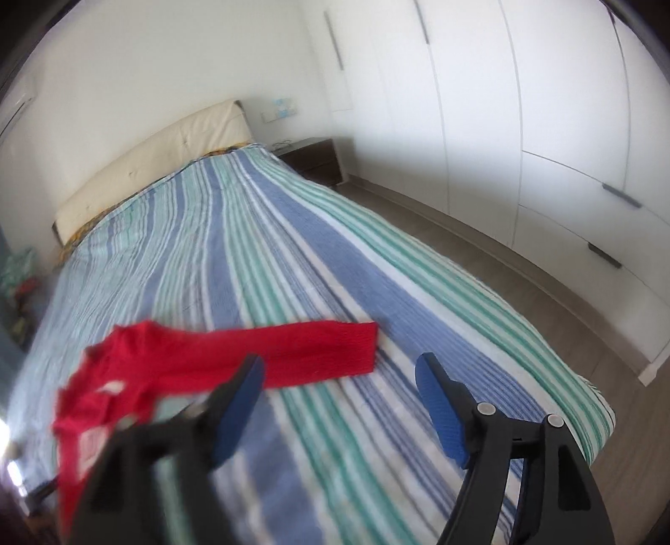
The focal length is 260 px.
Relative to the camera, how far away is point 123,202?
1.223 meters

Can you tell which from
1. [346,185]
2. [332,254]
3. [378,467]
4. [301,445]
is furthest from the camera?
[346,185]

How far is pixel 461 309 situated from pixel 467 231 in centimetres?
107.8

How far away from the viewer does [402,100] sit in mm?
1075

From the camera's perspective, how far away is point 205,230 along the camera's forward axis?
0.767 metres

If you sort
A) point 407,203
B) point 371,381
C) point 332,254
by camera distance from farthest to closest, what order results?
point 407,203
point 332,254
point 371,381

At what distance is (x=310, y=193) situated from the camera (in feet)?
2.170

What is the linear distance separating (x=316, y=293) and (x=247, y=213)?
0.464 m

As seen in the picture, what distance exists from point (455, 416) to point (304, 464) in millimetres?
202

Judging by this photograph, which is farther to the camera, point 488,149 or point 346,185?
point 346,185

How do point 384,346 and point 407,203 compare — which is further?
point 407,203

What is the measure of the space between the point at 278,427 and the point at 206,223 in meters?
0.780

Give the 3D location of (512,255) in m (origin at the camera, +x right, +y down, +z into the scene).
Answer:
(0.776, -0.087, 0.950)

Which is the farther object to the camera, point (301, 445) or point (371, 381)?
point (371, 381)

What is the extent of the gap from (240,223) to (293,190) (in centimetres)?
18.5

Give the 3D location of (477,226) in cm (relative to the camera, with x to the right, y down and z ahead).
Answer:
(66.9, -22.7, 108.6)

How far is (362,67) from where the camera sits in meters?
1.169

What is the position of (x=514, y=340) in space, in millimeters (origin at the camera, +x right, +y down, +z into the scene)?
(177, 64, 207)

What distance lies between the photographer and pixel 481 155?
85.5 cm

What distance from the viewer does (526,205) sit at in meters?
0.767

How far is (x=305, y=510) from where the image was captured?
6.15 inches

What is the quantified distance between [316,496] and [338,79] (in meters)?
1.995

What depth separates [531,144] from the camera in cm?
61.7
